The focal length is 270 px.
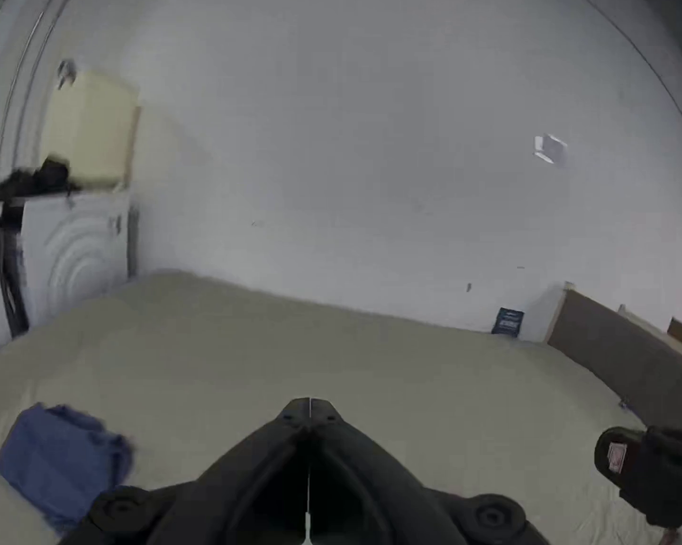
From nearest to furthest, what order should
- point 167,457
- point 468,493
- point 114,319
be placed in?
point 167,457 < point 468,493 < point 114,319

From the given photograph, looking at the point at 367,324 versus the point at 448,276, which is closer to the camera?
the point at 367,324

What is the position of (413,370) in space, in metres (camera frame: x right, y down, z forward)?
(0.207, 0.272, 0.708)

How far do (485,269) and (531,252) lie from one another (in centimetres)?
29.2

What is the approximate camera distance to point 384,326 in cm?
99.8

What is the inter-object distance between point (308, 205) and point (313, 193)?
0.170 feet

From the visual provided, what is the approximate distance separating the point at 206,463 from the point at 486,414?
2.045 feet

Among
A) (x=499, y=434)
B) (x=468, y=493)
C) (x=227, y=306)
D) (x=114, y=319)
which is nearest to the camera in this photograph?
(x=468, y=493)

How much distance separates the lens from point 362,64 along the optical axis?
921mm

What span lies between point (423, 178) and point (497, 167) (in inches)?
14.82

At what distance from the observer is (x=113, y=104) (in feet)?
2.288

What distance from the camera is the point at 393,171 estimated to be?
1.040 m

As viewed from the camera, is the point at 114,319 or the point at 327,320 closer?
the point at 114,319

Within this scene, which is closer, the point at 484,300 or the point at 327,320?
the point at 327,320

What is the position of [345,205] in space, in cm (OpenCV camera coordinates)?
(2.2, -27.2, 106.9)

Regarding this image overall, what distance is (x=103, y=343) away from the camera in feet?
1.518

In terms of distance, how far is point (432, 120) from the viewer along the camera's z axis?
0.989 meters

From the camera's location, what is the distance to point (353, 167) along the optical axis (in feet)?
3.396

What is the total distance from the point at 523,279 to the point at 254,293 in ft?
4.177

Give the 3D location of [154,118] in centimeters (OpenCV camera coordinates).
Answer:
(-86.3, -76.3, 94.1)

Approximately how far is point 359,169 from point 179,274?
90.1 centimetres

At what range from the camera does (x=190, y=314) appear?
2.436ft

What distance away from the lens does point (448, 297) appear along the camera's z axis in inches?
45.94
